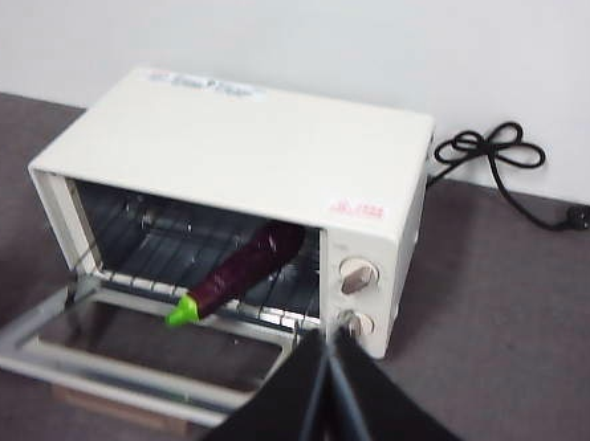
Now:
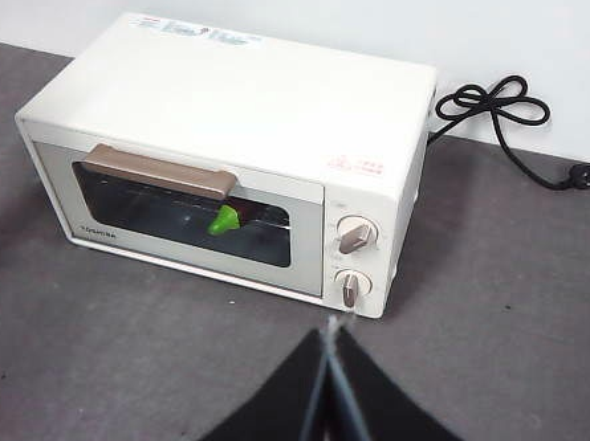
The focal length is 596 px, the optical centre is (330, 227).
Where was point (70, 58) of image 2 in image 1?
[82, 110]
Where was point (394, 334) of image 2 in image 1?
[397, 373]
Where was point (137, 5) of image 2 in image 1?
[146, 58]
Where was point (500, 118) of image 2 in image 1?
[497, 162]
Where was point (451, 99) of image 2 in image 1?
[449, 145]
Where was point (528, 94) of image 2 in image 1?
[524, 139]
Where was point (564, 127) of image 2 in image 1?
[561, 170]
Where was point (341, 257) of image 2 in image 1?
[343, 298]
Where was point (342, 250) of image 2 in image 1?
[344, 292]
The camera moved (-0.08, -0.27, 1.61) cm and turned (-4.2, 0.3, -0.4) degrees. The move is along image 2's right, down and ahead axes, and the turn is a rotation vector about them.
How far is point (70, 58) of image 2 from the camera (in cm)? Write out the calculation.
Same point in image 1: (82, 110)
Lens distortion: small
With the camera's turn undone = (82, 110) rotated by (4.2, -0.3, 0.4) degrees = (75, 62)
Shift in x = 75 - 70 = 5 px, too small to triangulate
Estimated depth: about 97.9 cm
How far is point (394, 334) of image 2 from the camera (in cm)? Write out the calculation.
Same point in image 1: (397, 373)
Lens distortion: small
With the camera's turn undone = (397, 373) rotated by (4.2, -0.3, 0.4) degrees = (392, 328)
Shift in y = 328 - 334 = -6 px, too small to triangulate
Estimated depth: about 63.6 cm
